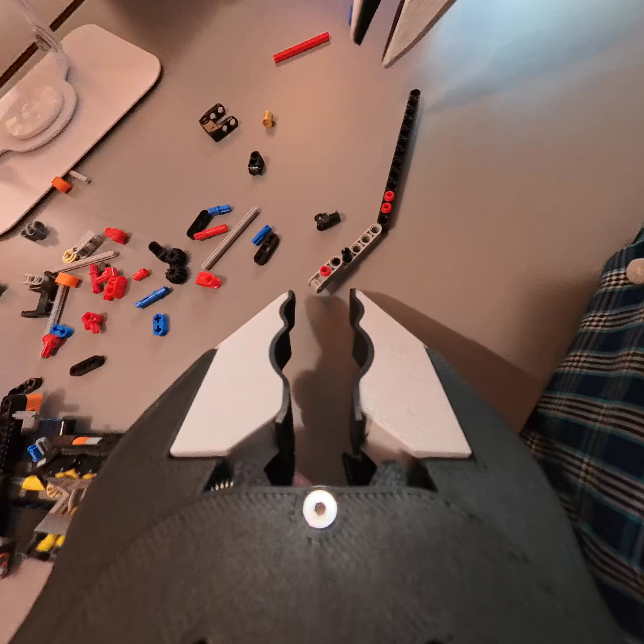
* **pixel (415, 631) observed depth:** 0.04 m
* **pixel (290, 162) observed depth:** 0.19 m
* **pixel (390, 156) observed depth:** 0.18 m
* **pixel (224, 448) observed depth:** 0.06 m
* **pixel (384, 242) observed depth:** 0.16 m
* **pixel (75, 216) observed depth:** 0.22 m
